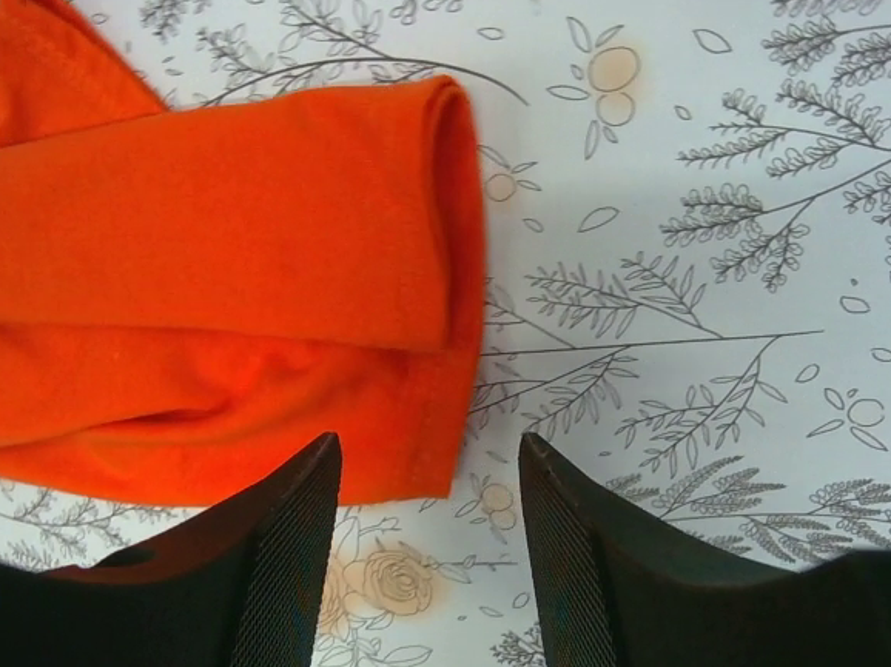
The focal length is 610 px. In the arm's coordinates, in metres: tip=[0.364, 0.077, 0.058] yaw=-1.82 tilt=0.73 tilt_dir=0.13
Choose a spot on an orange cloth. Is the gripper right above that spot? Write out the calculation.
Orange cloth: at (184, 293)
Spot straight below the gripper: (468, 408)
Gap right in the image ≈ -0.090 m
Gap up in the image ≈ 0.034 m
Image right, in the arm's axes = (cos(yaw), sin(yaw)) = (cos(-1.82), sin(-1.82)) = (-0.247, -0.969)
Image up, in the arm's axes = (-sin(yaw), cos(yaw)) = (0.969, -0.247)
Move = gap right * image right + gap up * image up = -0.090 * (-0.247, -0.969) + 0.034 * (0.969, -0.247) = (0.055, 0.079) m
Goal = tip + move = (0.364, 0.077) + (0.055, 0.079) = (0.419, 0.156) m
Distance to move = sqrt(0.055^2 + 0.079^2) = 0.096 m
Lined up (within 0.02 m)? 0.096 >= 0.02, so no
